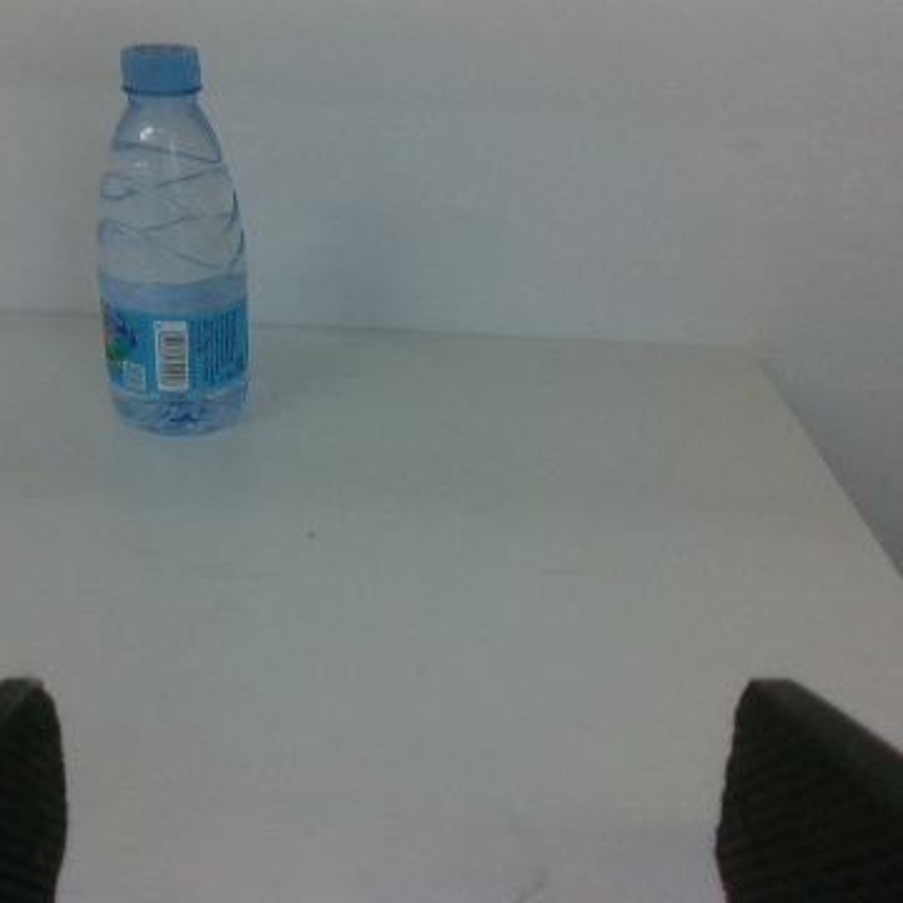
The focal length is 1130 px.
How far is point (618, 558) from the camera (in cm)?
45.0
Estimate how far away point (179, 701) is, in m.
0.36
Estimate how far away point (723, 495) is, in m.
0.50
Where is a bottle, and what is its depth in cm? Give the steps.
Location: (171, 242)
Edges: (100, 242), (242, 236)
Apparent size = sqrt((242 - 100)**2 + (242 - 236)**2) = 142 px
Physical size ~ 6.2 cm
Depth = focal length * physical size / apparent size = 1130 * 6.2 / 142 = 49.3 cm
